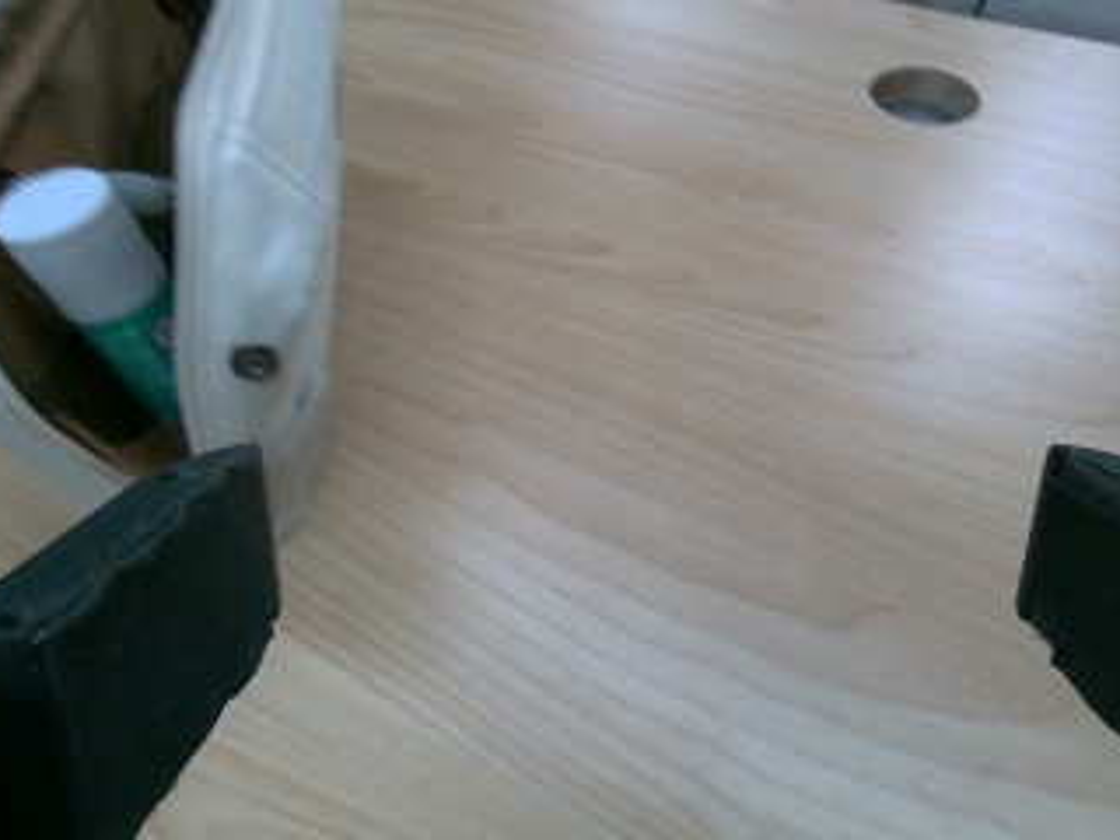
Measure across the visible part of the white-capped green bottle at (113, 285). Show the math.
Real size ≈ 2.4 cm
Opposite edges: (74, 321), (152, 251)
Apparent size = √((152 - 74)² + (321 - 251)²) = 105 px
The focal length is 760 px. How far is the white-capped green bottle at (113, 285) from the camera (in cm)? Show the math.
Depth = focal length · real size / apparent size = 760 · 2.4 / 105 = 17.4 cm
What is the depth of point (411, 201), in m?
0.32
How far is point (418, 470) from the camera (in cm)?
23.7
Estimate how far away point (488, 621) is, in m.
0.21
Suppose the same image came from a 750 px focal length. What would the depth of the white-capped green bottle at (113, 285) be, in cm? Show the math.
Depth = focal length · real size / apparent size = 750 · 2.4 / 105 = 17.1 cm
